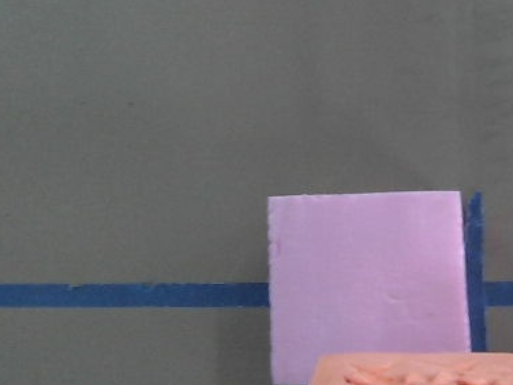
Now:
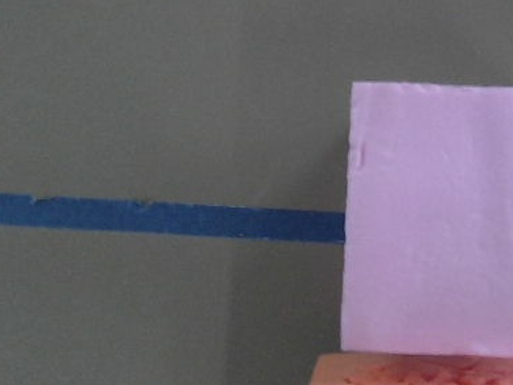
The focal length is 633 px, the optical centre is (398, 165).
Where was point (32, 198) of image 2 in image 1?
[69, 286]
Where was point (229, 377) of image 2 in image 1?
out of view
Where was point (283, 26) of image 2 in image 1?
[244, 146]
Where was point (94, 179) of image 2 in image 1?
[114, 270]
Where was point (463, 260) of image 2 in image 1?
[351, 316]
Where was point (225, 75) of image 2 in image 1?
[204, 186]
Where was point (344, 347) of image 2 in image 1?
[273, 382]
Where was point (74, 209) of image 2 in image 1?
[100, 293]
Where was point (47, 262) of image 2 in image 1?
[82, 334]
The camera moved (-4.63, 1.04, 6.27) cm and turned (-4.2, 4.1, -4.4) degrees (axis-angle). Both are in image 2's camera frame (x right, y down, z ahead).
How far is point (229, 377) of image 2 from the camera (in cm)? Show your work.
Match in image 1: out of view, so can't triangulate
Estimated depth ≈ 19.4 cm
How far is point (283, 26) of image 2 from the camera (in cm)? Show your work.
Match in image 1: (244, 146)
Lens distortion: small
With the camera's turn undone = (244, 146) rotated by (4.2, -4.1, 4.4) degrees = (198, 85)
Parallax in x = 198 - 283 = -85 px
Pixels from centre = 198 - 398 = -200 px
Depth = (focal length · move right - pixels from centre · move ahead) / parallax = (633 · (-4.63) - (-200) · 6.27) / (-85) = (-2930.79 - (-1254)) / (-85) = -1676.79 / (-85) = 19.7 cm
